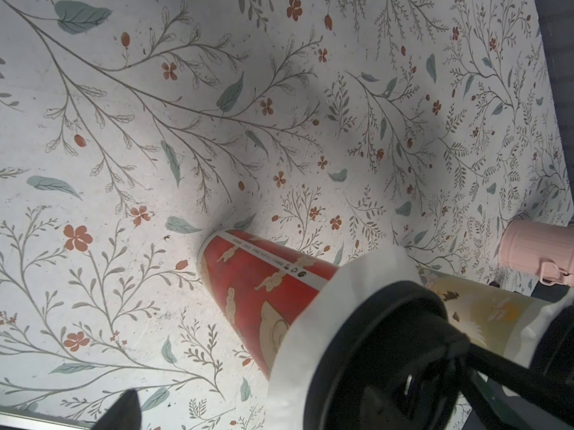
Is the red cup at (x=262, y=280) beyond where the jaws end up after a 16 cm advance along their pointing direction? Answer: no
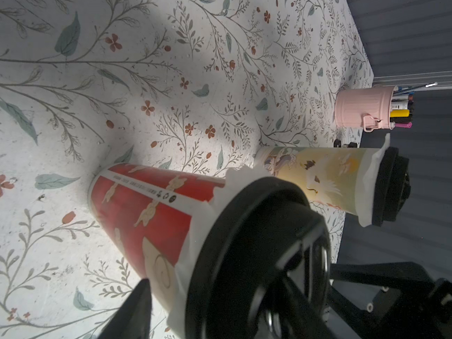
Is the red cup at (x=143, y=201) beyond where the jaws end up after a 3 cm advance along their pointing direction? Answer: yes
